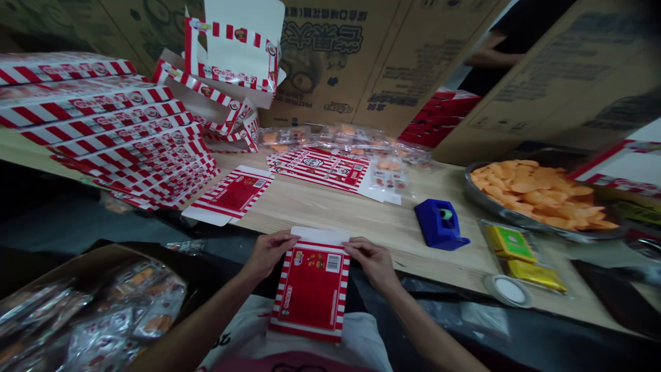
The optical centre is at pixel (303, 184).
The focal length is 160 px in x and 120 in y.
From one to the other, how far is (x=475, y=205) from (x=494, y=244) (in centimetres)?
17.9

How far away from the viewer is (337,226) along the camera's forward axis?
412mm

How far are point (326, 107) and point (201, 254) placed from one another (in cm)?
124.7

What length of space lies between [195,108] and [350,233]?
71.4 centimetres

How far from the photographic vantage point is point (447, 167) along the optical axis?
70.0 cm

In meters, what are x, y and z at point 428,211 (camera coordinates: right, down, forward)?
(0.329, 0.093, 0.427)

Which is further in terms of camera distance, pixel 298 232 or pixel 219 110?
pixel 219 110

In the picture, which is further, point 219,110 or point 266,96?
point 219,110

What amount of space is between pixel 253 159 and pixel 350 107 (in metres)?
0.471

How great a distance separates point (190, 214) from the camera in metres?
0.419

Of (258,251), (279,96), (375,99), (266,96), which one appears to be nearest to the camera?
(258,251)

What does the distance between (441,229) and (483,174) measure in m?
0.340

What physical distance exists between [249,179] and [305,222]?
261 millimetres

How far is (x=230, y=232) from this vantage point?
1046 millimetres

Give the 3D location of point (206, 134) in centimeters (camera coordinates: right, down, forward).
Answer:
(-31.6, -22.1, 53.5)

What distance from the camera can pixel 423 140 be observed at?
0.803 metres

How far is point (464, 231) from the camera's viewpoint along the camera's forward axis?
442 mm

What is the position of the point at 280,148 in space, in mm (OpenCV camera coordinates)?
(-93, -198, 673)

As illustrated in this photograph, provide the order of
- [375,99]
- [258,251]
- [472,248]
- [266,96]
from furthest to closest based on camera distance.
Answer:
1. [375,99]
2. [266,96]
3. [472,248]
4. [258,251]

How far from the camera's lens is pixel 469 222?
1.528 ft

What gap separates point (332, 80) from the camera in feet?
1.877

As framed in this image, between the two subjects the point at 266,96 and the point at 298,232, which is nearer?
the point at 298,232

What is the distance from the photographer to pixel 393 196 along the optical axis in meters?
0.518
